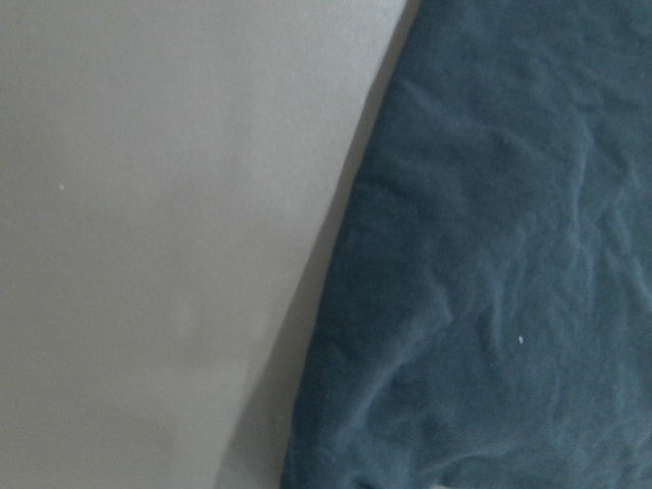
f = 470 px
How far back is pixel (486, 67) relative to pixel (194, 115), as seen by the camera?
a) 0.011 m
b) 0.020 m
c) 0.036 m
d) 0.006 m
c)
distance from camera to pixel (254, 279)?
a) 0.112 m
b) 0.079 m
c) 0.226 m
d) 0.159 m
d)
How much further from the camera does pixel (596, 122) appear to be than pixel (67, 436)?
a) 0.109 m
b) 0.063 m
b)
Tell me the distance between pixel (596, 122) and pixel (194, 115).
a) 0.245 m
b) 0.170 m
b)
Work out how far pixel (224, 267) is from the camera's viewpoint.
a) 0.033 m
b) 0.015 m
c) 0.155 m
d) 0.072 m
c)
